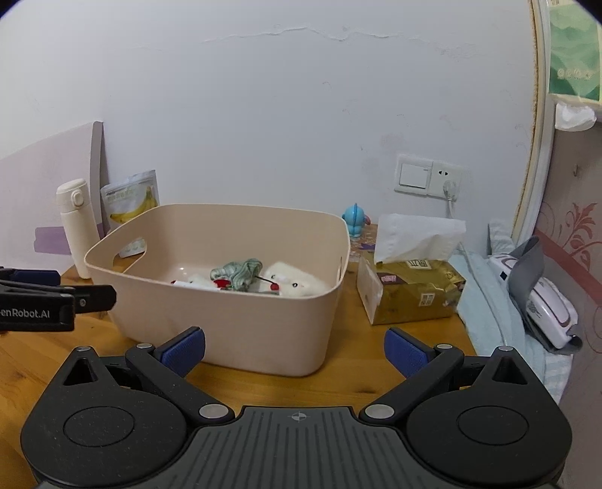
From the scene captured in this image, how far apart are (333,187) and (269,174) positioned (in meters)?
0.153

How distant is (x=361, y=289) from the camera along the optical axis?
0.402 m

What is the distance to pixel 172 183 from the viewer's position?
660 millimetres

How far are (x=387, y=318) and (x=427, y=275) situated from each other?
7.7 centimetres

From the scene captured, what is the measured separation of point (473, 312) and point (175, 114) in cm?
74.8

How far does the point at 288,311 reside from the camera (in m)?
0.218

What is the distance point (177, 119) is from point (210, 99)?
0.328 ft

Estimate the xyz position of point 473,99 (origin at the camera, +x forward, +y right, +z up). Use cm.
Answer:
(48.7, 41.6, 39.5)

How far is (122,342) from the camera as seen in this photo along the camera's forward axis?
30.4 centimetres

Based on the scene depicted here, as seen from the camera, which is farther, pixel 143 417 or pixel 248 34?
pixel 248 34

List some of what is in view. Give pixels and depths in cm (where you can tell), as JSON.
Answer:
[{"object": "blue figurine", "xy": [355, 217], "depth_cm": 56.9}, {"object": "green scrunchie", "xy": [237, 271]}, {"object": "gold tissue pack", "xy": [409, 286], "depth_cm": 32.9}, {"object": "white plush toy", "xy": [297, 284], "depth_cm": 33.3}, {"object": "beige plastic bin", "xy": [233, 324], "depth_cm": 23.4}]

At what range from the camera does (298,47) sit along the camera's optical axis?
0.480m

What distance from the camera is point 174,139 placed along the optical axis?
60.0 centimetres

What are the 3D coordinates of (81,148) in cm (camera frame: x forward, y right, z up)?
(55.3, -60.0, 32.2)

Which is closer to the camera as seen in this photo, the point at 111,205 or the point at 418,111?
the point at 111,205

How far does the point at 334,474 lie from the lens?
39 millimetres

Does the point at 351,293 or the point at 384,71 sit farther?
the point at 384,71

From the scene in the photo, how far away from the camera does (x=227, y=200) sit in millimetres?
676
